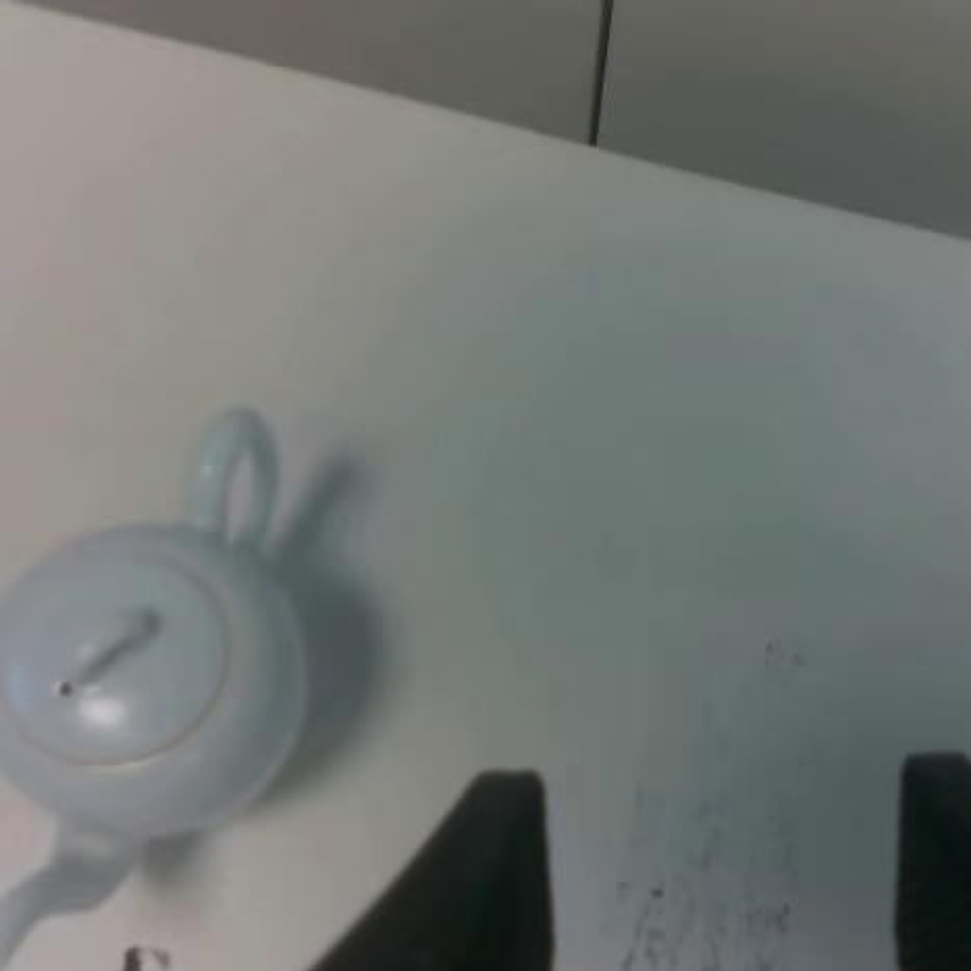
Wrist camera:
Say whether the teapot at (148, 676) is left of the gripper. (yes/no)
yes
